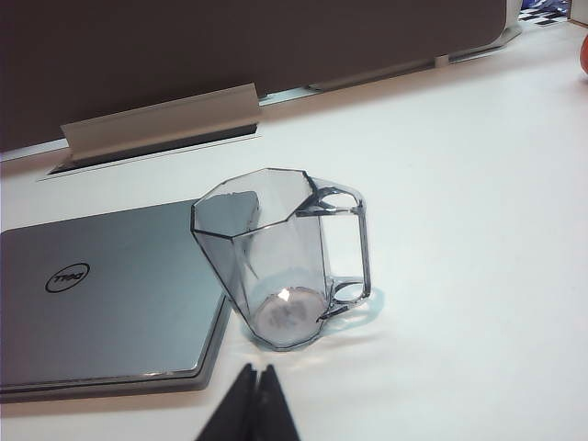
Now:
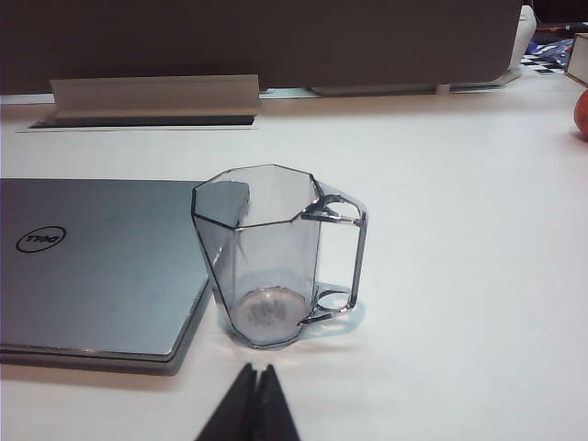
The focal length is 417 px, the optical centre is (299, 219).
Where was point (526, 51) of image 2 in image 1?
[523, 6]
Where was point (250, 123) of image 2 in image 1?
[253, 132]
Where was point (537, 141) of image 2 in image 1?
[545, 95]
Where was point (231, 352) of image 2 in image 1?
[257, 358]
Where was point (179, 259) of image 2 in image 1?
[196, 276]
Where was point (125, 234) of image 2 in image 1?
[144, 260]
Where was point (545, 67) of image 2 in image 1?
[546, 18]
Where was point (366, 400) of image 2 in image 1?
[394, 386]
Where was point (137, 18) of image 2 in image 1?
[130, 51]
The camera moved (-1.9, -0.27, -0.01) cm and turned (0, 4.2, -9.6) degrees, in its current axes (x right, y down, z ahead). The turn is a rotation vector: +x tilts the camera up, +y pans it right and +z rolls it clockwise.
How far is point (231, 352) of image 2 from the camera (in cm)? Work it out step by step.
Match in image 1: (257, 358)
Lens distortion: small
With the camera's turn undone = (257, 358) rotated by (0, -4.2, 9.6) degrees = (203, 348)
Parallax in x = 203 - 231 = -28 px
Pixels from centre = 203 - 299 = -96 px
Depth = (focal length × move right - pixels from centre × move ahead) / parallax = (417 × (-1.9) - (-96) × (-0.01)) / (-28) = (-792.3 - 0.96) / (-28) = -793.26 / (-28) = 28.3 cm
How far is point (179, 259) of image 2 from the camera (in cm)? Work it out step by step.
Match in image 1: (196, 276)
Lens distortion: small
With the camera's turn undone = (196, 276) rotated by (0, -4.2, 9.6) degrees = (155, 256)
Parallax in x = 155 - 179 = -24 px
Pixels from centre = 155 - 299 = -144 px
Depth = (focal length × move right - pixels from centre × move ahead) / parallax = (417 × (-1.9) - (-144) × (-0.01)) / (-24) = (-792.3 - 1.44) / (-24) = -793.74 / (-24) = 33.1 cm
